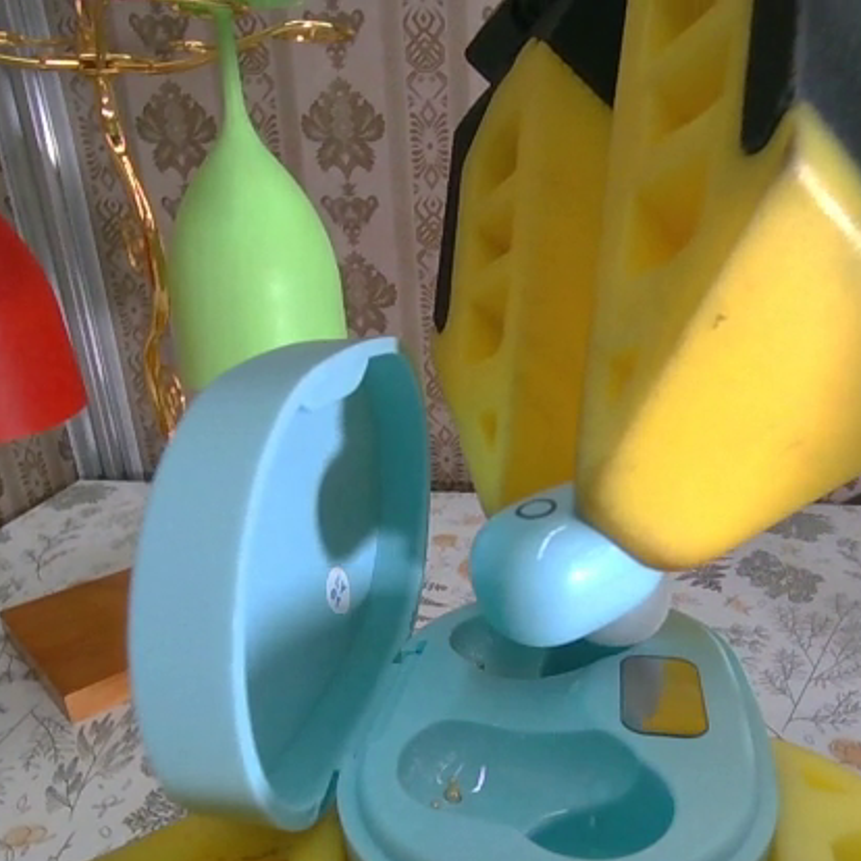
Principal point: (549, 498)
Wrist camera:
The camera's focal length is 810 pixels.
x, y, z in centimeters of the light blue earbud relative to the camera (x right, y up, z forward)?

(0.0, -0.7, 7.2)

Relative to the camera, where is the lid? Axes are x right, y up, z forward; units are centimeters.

(-2.4, -0.7, 7.2)

